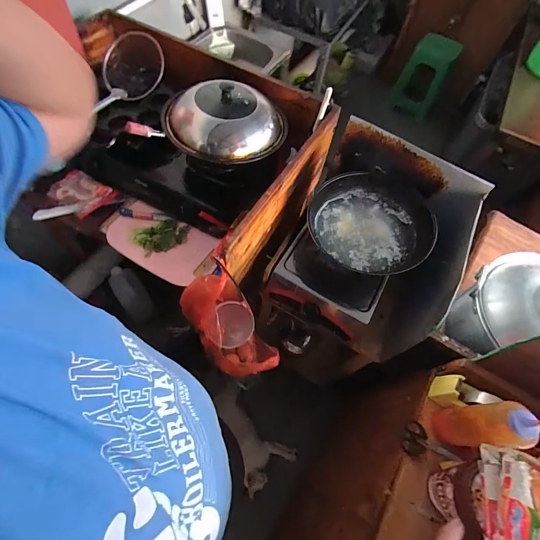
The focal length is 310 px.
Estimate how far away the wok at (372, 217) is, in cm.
82.2
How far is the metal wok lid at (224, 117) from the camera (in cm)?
82.6
